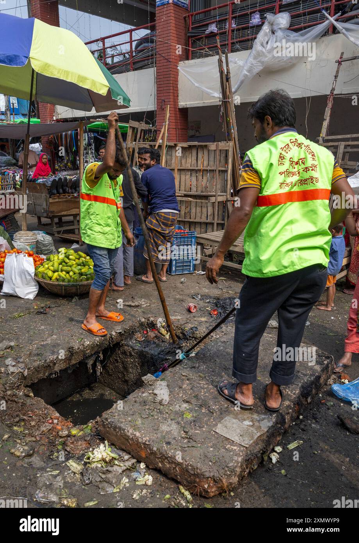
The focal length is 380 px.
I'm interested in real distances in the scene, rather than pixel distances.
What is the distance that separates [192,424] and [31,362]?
175 centimetres

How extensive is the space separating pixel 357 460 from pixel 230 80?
8255 mm

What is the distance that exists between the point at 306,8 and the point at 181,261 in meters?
7.18

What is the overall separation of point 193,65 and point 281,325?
10.2 meters

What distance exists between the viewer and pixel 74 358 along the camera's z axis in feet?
12.9

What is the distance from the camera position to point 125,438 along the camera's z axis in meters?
2.69

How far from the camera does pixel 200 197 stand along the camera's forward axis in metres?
8.48

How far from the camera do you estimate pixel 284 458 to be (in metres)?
2.81

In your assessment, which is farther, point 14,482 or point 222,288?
point 222,288

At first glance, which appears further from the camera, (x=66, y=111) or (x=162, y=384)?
(x=66, y=111)

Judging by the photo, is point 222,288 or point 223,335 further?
point 222,288

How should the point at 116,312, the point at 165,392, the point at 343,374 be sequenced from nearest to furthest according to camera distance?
the point at 165,392 → the point at 343,374 → the point at 116,312

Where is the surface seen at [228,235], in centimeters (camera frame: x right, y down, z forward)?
(33, -24, 254)

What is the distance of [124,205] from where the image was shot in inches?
237

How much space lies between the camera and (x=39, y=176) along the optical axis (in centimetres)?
1270

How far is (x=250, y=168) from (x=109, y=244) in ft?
7.05

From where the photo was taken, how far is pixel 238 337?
276cm

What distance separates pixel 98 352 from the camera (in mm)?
4289

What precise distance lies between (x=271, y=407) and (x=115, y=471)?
125cm

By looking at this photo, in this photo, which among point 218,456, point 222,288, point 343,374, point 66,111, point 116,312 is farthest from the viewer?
point 66,111

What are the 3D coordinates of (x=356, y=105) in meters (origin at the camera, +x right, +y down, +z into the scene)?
(4.68, -4.40, 9.95)

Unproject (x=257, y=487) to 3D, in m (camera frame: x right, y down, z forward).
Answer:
(0.53, 1.46, 2.54)

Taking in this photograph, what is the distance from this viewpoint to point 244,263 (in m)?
2.61
